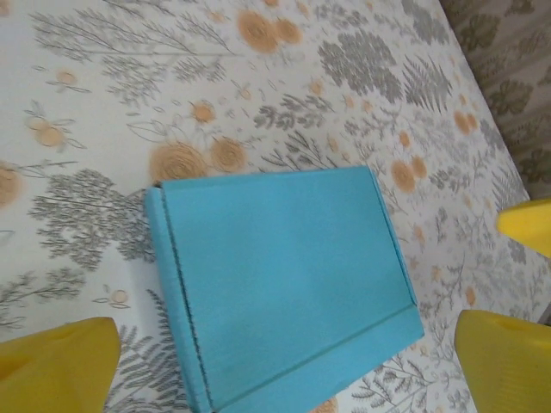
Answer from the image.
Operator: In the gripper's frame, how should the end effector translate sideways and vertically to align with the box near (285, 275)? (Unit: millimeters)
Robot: right 2; down 67
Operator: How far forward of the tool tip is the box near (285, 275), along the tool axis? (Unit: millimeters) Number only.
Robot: 112
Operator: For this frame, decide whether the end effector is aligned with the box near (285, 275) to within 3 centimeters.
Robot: no
